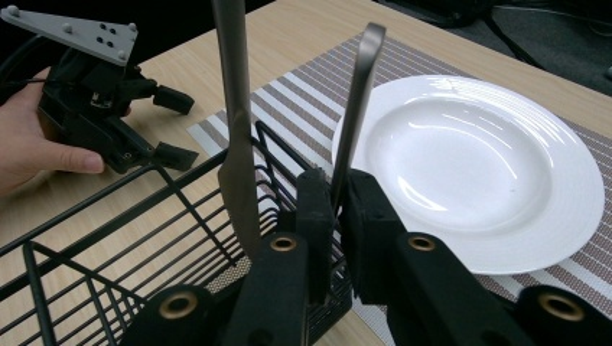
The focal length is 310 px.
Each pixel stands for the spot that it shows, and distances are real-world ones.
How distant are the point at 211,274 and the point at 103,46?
19.2 cm

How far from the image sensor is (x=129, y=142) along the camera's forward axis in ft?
0.881

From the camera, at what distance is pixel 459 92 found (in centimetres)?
31.4

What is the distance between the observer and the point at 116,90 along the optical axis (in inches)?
11.59

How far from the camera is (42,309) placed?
0.104 metres

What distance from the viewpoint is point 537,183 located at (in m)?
0.258

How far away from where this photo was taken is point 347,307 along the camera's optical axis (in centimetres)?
20.2

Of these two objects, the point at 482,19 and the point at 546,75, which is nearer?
the point at 546,75

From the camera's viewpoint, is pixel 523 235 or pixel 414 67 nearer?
pixel 523 235

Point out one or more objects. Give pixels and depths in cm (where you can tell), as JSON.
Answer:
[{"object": "broader handle", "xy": [233, 101], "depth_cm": 13.7}, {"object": "striped placemat", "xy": [289, 101], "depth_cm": 37.1}, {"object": "black wire cutlery basket", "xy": [188, 202]}, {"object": "thinner handle", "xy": [360, 94]}, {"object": "white plate", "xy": [468, 165], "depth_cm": 28.8}]

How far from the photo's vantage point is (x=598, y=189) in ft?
0.767

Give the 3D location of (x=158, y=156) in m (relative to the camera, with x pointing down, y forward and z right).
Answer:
(-0.015, 0.283, -0.133)

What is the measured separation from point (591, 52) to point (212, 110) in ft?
5.736

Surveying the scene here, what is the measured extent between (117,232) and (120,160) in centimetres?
6.7

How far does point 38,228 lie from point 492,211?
11.49 inches

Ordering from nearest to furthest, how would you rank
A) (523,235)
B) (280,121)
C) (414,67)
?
(523,235) < (280,121) < (414,67)

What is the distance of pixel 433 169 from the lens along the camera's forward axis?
28.9 cm

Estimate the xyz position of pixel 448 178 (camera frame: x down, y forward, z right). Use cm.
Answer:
(0.5, 28.2, 12.9)
